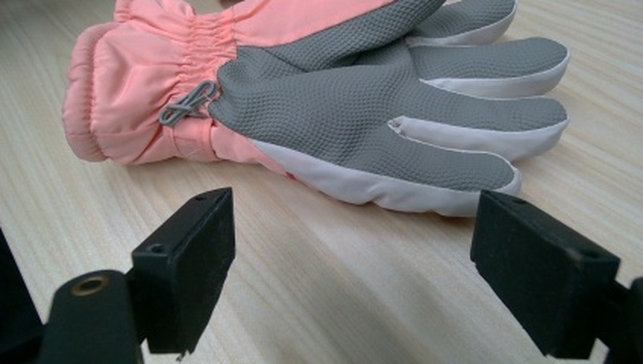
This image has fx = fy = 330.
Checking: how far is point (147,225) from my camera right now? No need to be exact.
152 mm
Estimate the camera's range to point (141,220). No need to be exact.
154 mm
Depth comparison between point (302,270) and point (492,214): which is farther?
point (302,270)
